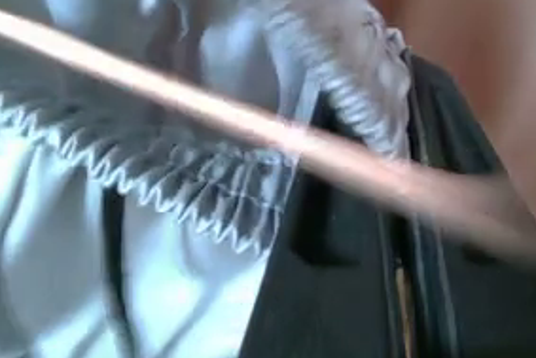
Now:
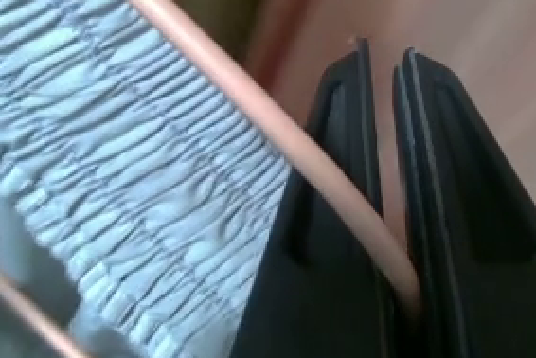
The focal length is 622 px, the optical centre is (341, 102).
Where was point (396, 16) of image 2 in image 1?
out of view
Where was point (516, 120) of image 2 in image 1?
out of view
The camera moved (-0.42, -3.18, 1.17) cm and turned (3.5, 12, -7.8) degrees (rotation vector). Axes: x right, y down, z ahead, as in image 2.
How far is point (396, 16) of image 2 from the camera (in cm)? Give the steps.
Same point in image 1: out of view, so can't triangulate
Estimated depth: about 67.9 cm
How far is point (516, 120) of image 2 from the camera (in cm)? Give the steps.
Same point in image 1: out of view, so can't triangulate
Estimated depth: about 68.2 cm
